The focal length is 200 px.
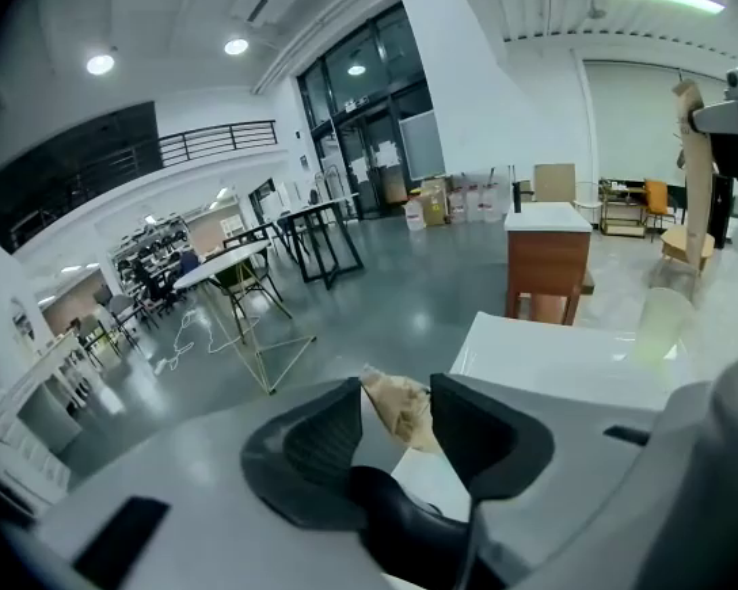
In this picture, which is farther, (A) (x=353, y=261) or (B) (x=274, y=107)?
(B) (x=274, y=107)

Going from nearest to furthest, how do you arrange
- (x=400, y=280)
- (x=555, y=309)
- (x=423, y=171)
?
(x=555, y=309), (x=400, y=280), (x=423, y=171)

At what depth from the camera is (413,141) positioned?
2859mm

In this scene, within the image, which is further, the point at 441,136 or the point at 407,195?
the point at 407,195

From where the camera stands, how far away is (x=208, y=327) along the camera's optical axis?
1763 mm

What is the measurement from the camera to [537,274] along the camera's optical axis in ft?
2.692

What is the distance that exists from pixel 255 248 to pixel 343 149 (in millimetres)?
3965

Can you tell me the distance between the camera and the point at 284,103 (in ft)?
11.164

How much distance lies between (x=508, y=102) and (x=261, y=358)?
3.818m

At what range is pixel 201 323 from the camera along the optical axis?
1.888 metres

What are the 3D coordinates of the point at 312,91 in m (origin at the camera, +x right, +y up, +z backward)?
(-1.364, 4.405, -3.210)

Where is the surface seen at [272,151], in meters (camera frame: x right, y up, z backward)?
(-2.351, 3.293, -3.932)

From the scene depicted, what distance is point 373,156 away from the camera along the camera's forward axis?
3.440 meters

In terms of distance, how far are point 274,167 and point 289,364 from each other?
523.3 centimetres

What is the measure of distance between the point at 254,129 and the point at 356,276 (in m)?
4.735

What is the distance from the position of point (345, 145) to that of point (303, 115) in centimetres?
133.0

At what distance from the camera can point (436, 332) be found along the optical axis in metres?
1.044

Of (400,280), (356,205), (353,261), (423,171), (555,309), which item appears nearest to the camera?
(555,309)

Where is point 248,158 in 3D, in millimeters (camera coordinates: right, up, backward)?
(-2715, 2925, -3628)

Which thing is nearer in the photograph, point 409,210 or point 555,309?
point 555,309

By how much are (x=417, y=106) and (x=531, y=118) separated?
70.94 inches

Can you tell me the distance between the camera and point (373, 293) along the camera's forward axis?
156.0cm

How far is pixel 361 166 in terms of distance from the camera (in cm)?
369.7
